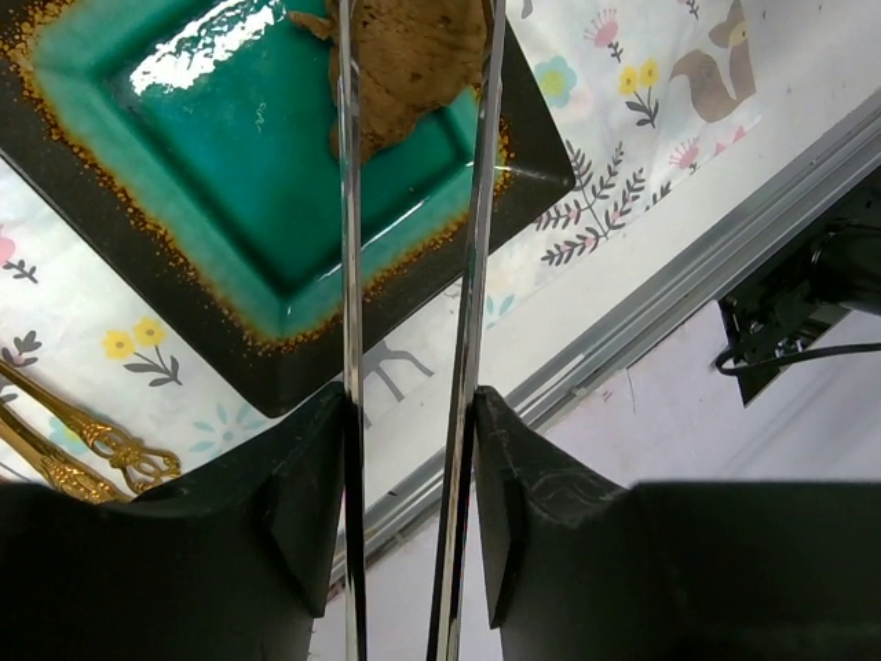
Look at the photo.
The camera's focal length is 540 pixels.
Input: How far do the arm's fingertips sit from the plate located at x=172, y=120?
A. 16.6 cm
B. 7.7 cm
Output: A
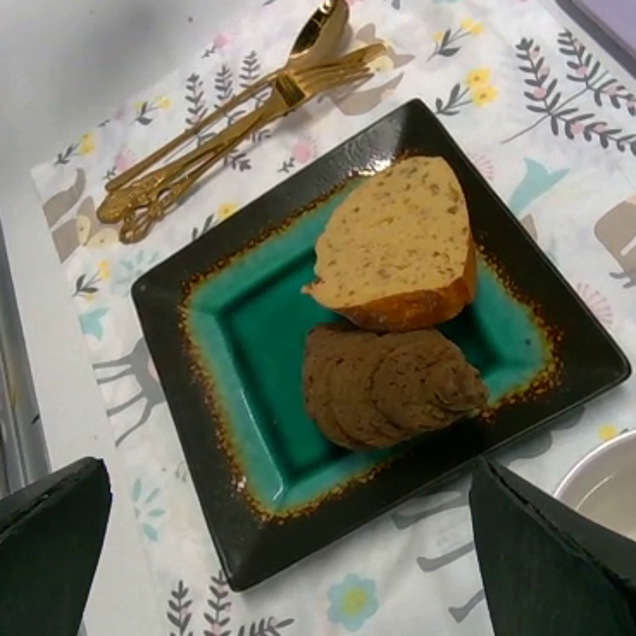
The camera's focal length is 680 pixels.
Input: How far do the arm's fingertips sit from the plate located at x=226, y=314?
A. 36.8 cm
B. 26.0 cm
C. 52.2 cm
D. 74.1 cm
Output: B
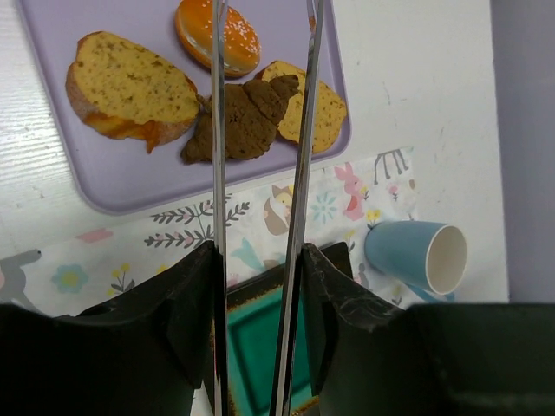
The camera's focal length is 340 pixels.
Input: How far do the arm's fingertips sit from the purple tray located at x=120, y=179?
A. 20.5 cm
B. 31.5 cm
Output: A
